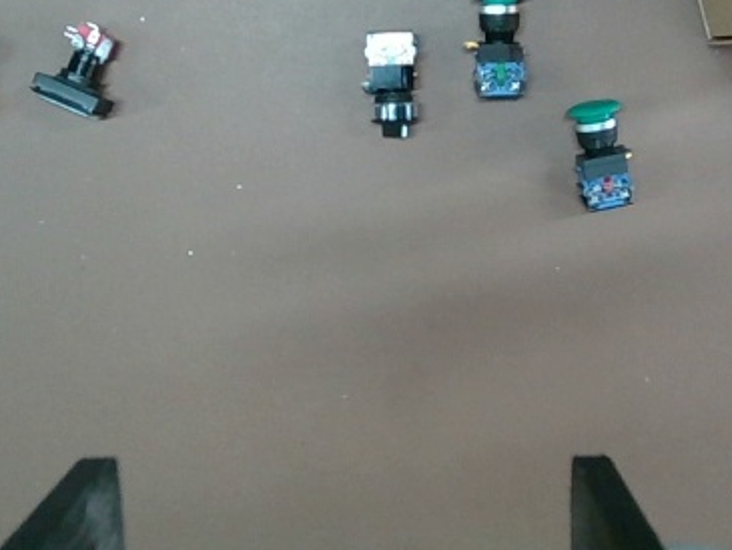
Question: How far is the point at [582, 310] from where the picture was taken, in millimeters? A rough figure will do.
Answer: About 614 millimeters.

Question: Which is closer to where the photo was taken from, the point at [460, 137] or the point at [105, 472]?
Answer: The point at [105, 472].

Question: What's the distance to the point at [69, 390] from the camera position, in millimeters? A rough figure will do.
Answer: About 662 millimeters.

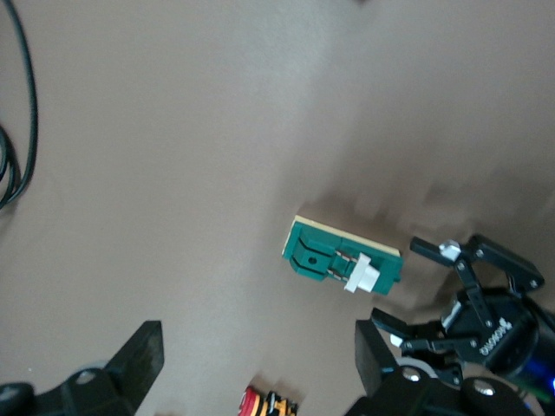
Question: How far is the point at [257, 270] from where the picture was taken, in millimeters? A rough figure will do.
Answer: About 395 millimeters.

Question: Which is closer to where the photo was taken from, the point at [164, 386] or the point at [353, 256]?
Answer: The point at [353, 256].

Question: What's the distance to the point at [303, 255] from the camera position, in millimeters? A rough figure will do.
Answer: About 329 millimeters.

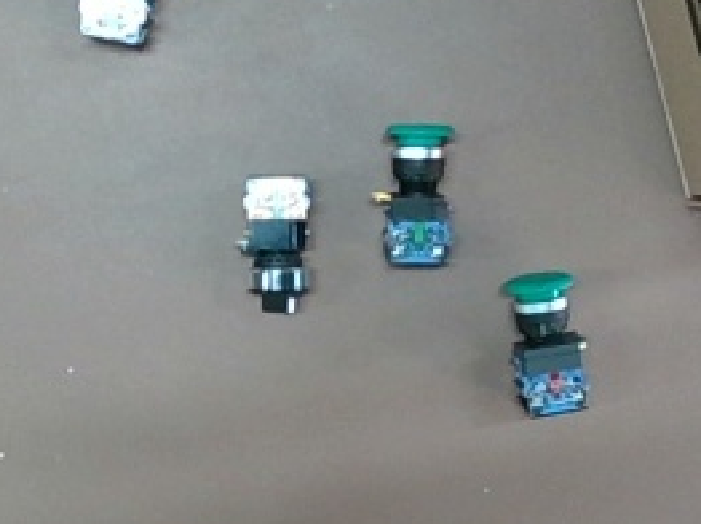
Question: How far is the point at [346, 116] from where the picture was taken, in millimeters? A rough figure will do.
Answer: About 599 millimeters.

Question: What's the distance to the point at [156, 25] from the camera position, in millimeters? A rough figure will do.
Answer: About 588 millimeters.

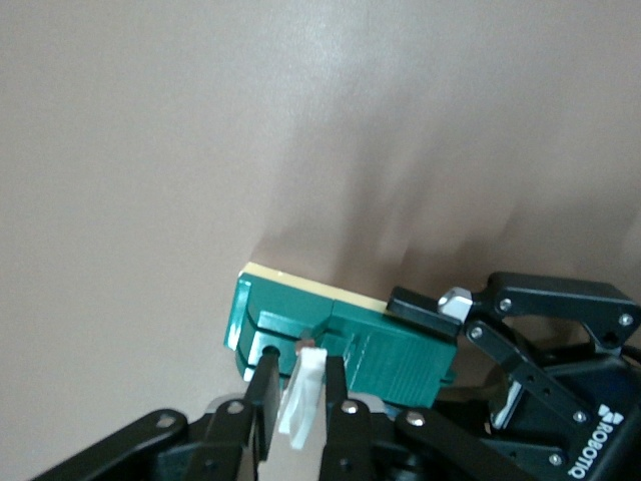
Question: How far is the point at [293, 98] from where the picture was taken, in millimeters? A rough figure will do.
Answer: About 196 millimeters.

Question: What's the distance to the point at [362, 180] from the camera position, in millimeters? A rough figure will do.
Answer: About 204 millimeters.

